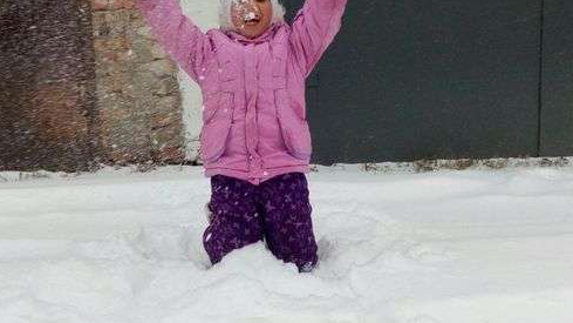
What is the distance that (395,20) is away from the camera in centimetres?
386

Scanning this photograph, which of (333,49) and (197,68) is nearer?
(197,68)

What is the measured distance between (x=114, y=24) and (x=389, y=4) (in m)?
1.49

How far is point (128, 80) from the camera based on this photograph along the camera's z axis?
3.86m

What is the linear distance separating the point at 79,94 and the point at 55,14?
1.46 feet

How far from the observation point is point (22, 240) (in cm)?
280

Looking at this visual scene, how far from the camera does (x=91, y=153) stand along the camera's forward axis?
3969 millimetres

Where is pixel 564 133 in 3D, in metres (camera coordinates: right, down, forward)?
(1.59, -0.16, 4.13)

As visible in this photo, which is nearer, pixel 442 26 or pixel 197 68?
pixel 197 68

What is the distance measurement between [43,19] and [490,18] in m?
2.42

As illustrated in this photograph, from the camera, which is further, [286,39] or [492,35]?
[492,35]

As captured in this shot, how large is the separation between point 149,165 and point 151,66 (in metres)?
0.56

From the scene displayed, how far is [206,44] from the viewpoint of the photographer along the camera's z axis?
2.40 meters

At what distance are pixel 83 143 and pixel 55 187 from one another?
46 centimetres

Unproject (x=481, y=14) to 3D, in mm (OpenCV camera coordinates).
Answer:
(1060, -800, 3891)

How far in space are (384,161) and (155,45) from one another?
1.45m

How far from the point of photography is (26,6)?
371 centimetres

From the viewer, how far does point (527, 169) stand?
12.6ft

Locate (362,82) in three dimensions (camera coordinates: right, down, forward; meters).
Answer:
(0.42, -0.43, 3.93)

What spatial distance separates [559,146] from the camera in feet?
13.6

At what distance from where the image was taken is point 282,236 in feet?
8.13
